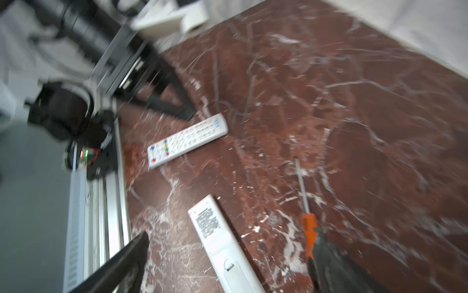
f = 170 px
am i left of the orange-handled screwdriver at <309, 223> Yep
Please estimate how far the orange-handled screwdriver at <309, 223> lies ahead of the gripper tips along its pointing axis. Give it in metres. 0.110
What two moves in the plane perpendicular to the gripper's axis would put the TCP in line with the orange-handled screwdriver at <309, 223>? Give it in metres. 0.124 right, 0.117 down
